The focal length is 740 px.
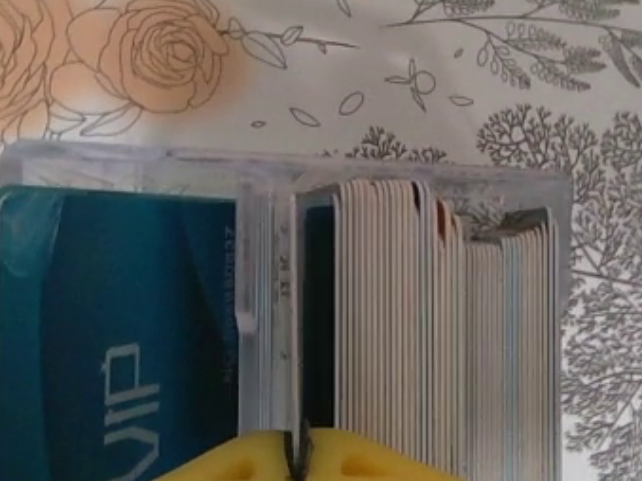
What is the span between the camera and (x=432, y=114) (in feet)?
0.600

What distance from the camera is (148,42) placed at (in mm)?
160

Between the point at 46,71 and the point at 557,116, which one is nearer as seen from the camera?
the point at 46,71

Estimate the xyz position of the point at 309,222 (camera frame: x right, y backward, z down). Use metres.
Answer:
(-0.002, -0.120, -0.003)

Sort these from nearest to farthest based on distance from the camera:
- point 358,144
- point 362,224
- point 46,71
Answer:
1. point 362,224
2. point 46,71
3. point 358,144

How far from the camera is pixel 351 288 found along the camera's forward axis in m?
0.118

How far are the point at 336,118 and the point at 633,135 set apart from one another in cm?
8.6

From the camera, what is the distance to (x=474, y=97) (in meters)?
0.186

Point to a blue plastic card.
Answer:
(108, 339)

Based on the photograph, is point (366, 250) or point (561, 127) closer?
point (366, 250)

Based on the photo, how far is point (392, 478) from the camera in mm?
78

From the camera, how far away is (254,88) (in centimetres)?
16.8

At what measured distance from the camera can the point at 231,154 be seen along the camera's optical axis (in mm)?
166

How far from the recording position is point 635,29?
202 mm

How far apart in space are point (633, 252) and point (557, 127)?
4.0 cm

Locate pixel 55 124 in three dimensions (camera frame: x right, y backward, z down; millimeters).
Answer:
(-57, -154, -25)

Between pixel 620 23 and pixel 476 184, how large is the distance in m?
0.065

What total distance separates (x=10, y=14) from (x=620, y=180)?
0.158 m
